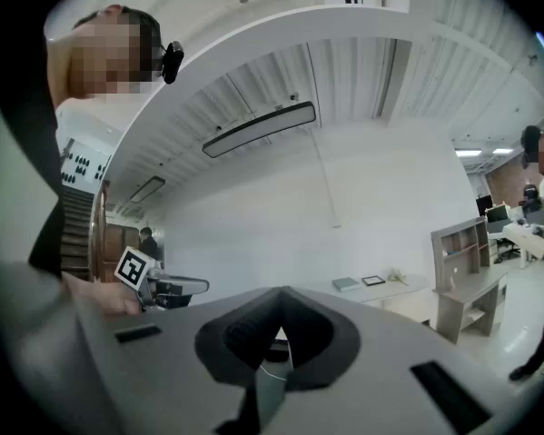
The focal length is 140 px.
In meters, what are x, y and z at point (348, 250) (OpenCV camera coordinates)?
(0.753, 0.325, 1.234)

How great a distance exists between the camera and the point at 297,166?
1.618m

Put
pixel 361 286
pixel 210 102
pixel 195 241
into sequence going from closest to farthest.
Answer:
1. pixel 361 286
2. pixel 210 102
3. pixel 195 241

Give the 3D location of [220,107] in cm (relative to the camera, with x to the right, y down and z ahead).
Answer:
(-57.4, -118.7, 122.9)

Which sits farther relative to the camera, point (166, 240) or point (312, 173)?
point (166, 240)

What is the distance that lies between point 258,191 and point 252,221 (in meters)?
0.396

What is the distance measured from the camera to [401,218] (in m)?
1.068

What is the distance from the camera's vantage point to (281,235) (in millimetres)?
1532

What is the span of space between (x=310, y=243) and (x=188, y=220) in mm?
2051

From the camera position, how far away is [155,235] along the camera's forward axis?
2.675 metres

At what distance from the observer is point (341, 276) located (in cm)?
121.1

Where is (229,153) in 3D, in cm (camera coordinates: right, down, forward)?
(-66.6, -99.6, 199.4)

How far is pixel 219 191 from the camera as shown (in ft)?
6.719

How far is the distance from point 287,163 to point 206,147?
3.175 feet

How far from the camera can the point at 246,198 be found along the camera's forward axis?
181.4cm

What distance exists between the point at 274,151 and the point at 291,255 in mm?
1381

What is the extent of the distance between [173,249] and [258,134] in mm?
2438

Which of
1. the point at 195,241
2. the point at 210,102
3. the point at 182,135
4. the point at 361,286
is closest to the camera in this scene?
the point at 361,286

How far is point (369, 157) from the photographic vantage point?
1300mm

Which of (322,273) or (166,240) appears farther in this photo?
(166,240)

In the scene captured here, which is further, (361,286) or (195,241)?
(195,241)

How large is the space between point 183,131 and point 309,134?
1.617 meters

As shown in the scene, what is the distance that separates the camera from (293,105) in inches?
39.68
